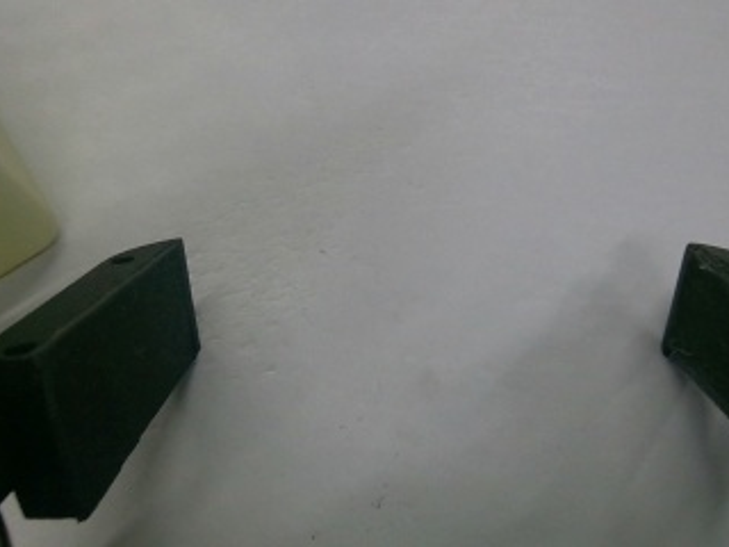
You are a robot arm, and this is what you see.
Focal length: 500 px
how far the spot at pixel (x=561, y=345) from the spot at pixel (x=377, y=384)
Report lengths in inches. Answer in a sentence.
The spot at pixel (x=377, y=384) lies at a distance from the spot at pixel (x=561, y=345) of about 1.4in.

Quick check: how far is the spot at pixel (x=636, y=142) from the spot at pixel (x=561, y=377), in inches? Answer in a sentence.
In the real scene, the spot at pixel (x=636, y=142) and the spot at pixel (x=561, y=377) are separated by 2.5in, point to point.

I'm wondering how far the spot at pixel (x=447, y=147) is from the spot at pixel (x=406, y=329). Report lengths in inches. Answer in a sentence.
The estimated distance from the spot at pixel (x=447, y=147) to the spot at pixel (x=406, y=329) is 1.8in.

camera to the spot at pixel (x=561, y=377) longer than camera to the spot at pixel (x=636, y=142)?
No.

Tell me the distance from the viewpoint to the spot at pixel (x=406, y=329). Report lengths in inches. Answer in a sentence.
Measured from the camera, the spot at pixel (x=406, y=329) is 3.8in away.

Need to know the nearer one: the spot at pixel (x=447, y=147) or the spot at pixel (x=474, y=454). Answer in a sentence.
Of the spot at pixel (x=474, y=454) and the spot at pixel (x=447, y=147), the one nearer the lens is the spot at pixel (x=474, y=454).

